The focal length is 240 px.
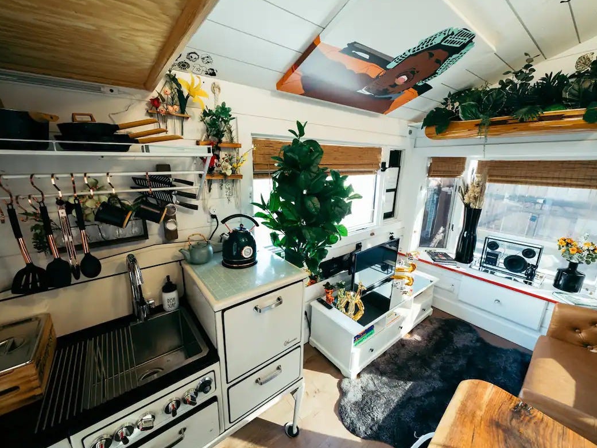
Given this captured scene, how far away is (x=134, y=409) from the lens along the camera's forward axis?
2.80 feet

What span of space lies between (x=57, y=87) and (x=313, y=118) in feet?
4.96

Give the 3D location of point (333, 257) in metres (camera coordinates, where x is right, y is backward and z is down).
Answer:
(0.35, -2.34, 0.32)

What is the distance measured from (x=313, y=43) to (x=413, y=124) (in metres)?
1.98

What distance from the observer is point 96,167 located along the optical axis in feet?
3.72

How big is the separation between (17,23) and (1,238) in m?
0.87

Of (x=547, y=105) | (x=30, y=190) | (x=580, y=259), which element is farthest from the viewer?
(x=580, y=259)

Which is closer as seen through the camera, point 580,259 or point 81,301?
point 81,301

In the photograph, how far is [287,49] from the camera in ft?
4.37

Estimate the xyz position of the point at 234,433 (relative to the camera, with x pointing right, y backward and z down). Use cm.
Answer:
(-42, -155, 138)

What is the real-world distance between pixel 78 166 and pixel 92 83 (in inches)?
15.1

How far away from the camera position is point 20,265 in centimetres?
105

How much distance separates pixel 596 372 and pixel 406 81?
2.35 m

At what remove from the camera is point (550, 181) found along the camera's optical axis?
7.67 ft

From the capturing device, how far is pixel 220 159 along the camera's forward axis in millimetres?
1461

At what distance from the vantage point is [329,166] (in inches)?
86.7

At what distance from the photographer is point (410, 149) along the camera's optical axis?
9.79 ft

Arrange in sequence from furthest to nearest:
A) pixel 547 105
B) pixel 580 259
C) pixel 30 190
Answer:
pixel 580 259, pixel 547 105, pixel 30 190

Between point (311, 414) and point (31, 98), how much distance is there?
7.67ft

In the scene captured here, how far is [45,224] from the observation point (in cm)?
87

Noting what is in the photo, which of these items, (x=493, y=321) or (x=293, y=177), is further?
(x=493, y=321)

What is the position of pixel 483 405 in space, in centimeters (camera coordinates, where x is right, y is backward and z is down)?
(84, -110, 83)

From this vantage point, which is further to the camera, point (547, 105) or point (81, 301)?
point (547, 105)
